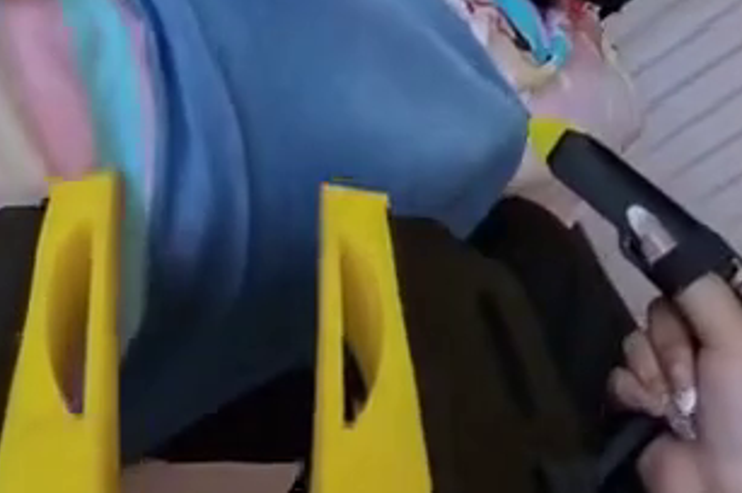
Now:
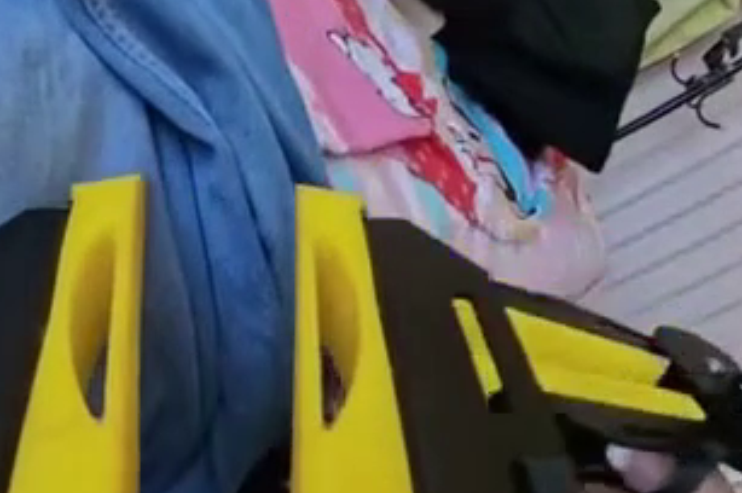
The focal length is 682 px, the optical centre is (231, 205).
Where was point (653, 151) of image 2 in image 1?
[677, 0]
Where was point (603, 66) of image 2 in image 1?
out of view
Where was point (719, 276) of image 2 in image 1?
out of view
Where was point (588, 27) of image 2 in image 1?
out of view
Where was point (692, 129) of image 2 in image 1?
out of view
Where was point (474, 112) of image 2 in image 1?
out of view
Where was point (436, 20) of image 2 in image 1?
out of view
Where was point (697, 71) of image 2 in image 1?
out of view
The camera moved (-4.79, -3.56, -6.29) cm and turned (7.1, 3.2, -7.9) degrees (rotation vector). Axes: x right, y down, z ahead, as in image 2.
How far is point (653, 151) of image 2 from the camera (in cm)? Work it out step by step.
Same point in image 1: (677, 0)
Lens distortion: too large to triangulate
Estimated depth ≈ 240.3 cm
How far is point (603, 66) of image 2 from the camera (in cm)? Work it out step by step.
Same point in image 1: out of view, so can't triangulate
Estimated depth ≈ 81.1 cm
